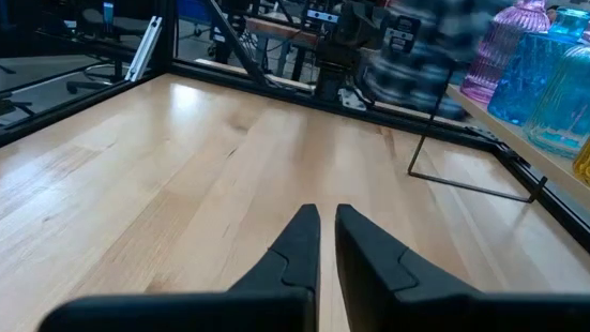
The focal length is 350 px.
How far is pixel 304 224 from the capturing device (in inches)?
3.45

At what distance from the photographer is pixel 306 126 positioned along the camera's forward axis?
0.634 m

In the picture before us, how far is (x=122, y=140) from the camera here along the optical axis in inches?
17.54

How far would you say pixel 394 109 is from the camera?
0.771 m

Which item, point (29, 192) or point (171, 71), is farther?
point (171, 71)

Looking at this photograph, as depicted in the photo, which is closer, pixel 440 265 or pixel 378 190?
pixel 440 265

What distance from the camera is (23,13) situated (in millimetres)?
783

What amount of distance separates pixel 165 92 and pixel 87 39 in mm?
312

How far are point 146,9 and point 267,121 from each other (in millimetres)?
370

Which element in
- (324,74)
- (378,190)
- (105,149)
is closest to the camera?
(105,149)

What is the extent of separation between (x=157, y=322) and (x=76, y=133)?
1.598 ft

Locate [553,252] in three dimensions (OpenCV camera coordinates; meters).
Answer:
(0.322, 0.107, 0.435)

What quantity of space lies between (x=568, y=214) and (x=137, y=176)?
583 millimetres

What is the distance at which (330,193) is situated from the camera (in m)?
0.444

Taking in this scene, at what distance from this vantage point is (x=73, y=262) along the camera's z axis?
261mm

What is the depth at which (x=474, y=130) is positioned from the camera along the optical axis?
2.551ft

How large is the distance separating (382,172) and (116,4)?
0.667m

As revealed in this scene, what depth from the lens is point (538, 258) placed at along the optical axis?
415 mm

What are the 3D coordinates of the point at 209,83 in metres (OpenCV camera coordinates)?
(-0.187, -0.181, 0.748)

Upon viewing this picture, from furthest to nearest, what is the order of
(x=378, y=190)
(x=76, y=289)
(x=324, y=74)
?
1. (x=324, y=74)
2. (x=378, y=190)
3. (x=76, y=289)

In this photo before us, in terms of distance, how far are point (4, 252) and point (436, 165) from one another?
23.09 inches

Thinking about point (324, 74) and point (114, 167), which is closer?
point (114, 167)

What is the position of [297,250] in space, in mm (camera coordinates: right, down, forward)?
(0, 18, 74)
